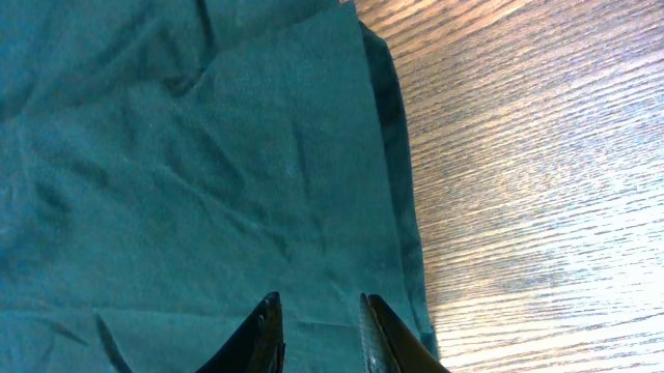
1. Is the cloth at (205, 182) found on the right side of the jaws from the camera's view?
No
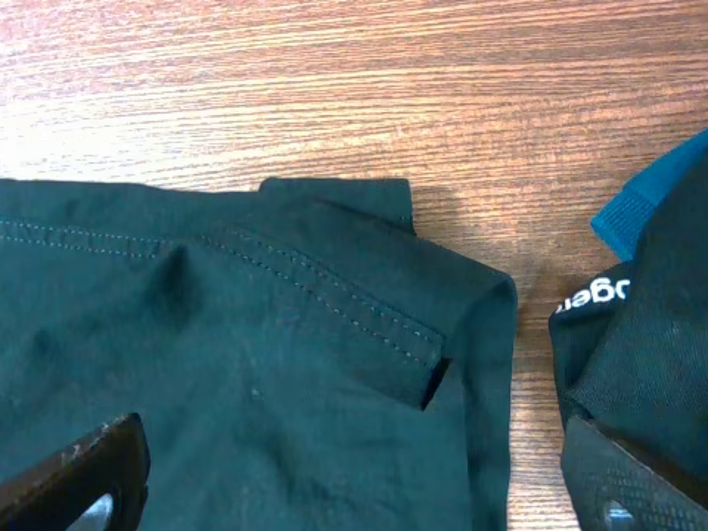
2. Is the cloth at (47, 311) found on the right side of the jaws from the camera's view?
No
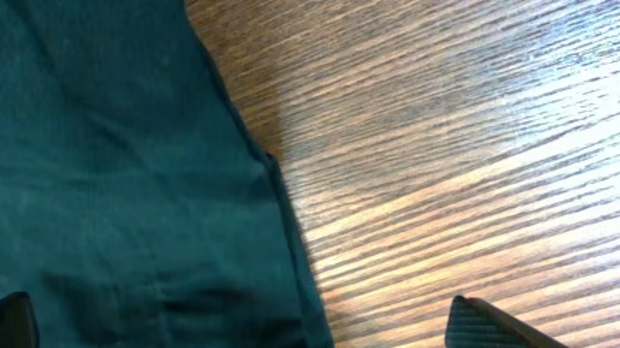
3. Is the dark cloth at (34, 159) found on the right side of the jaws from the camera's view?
No
